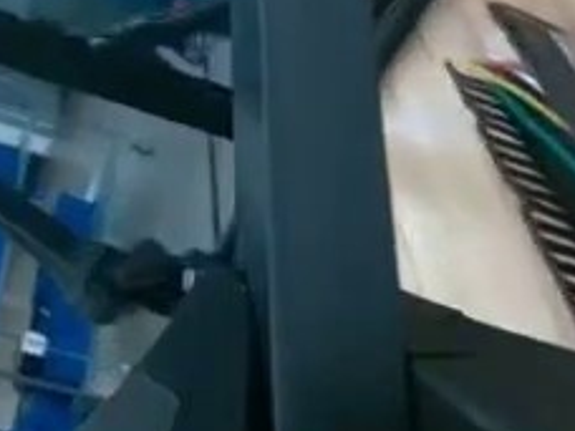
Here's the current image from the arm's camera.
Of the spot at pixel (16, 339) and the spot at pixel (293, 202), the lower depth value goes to the spot at pixel (293, 202).
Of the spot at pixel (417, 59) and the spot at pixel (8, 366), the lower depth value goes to the spot at pixel (417, 59).
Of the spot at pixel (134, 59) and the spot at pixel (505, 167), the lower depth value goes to the spot at pixel (505, 167).
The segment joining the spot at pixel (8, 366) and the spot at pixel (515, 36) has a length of 3707 mm.
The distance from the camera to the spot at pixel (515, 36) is 477 mm.
